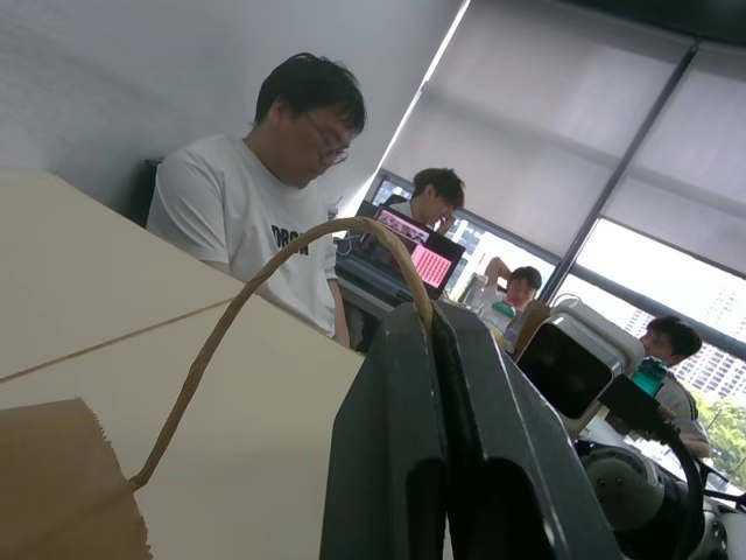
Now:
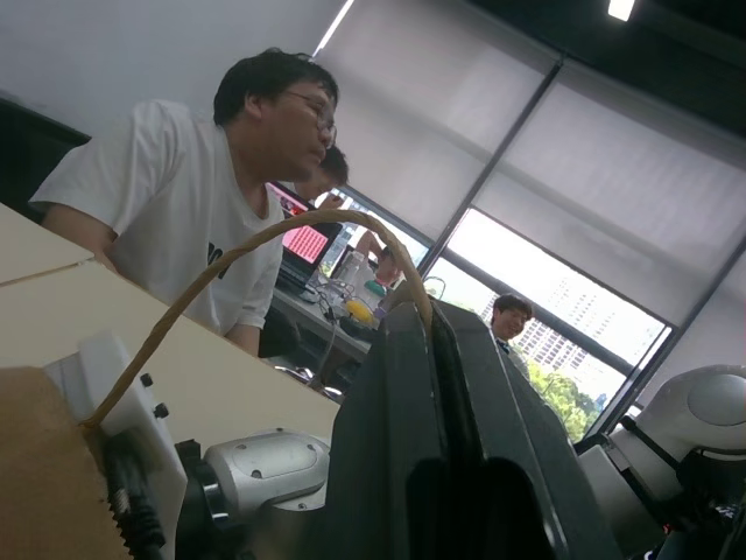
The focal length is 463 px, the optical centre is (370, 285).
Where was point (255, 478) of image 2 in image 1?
hidden
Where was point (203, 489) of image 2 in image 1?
hidden
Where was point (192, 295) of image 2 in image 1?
moved
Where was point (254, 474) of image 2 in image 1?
hidden
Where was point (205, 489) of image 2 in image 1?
hidden
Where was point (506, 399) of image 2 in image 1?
on the gripper
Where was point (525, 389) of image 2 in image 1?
on the gripper
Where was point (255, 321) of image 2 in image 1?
hidden
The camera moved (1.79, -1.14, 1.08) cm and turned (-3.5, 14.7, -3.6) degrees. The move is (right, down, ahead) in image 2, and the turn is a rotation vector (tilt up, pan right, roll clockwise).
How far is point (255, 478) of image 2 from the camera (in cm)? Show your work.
Same point in image 1: hidden, so can't triangulate
Estimated depth ≈ 26.1 cm
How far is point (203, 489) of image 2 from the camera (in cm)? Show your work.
Same point in image 1: hidden, so can't triangulate
Estimated depth ≈ 24.9 cm
